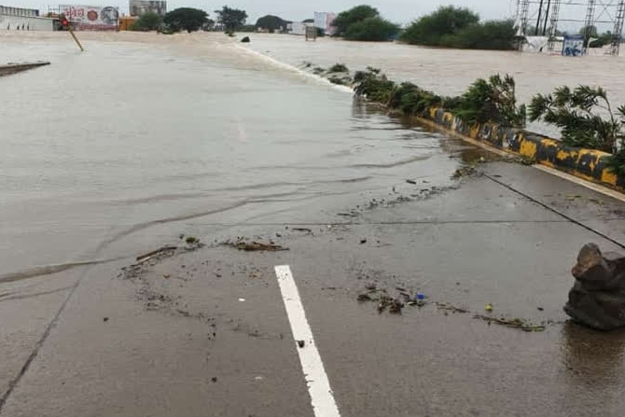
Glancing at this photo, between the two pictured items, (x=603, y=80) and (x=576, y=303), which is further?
(x=603, y=80)

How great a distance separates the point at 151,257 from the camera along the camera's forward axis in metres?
4.99

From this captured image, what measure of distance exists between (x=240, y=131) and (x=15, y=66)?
54.9 feet

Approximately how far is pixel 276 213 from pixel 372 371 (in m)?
3.09

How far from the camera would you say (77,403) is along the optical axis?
3.04m

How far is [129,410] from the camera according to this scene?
2.99 m

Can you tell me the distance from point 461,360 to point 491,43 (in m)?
81.9

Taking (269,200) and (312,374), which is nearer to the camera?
(312,374)

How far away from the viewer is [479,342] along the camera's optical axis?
376 centimetres

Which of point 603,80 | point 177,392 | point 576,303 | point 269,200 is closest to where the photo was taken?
point 177,392

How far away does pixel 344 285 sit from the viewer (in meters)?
4.53

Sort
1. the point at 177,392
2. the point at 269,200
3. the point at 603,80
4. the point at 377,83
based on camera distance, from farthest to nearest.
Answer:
1. the point at 603,80
2. the point at 377,83
3. the point at 269,200
4. the point at 177,392

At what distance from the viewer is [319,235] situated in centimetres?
563

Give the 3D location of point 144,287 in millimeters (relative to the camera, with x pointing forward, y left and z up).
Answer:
(4400, 1133, -533)

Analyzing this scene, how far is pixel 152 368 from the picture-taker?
3377mm

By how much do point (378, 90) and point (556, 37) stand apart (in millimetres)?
70274

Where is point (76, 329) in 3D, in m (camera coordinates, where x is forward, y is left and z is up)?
(3.78, 1.36, -0.70)

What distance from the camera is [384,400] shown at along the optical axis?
124 inches

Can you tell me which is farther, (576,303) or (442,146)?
(442,146)

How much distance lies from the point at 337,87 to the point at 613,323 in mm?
18478

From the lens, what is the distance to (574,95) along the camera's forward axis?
9.12 meters

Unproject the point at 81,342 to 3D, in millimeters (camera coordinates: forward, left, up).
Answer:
(3624, 1282, -746)

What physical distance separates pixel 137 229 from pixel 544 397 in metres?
3.65
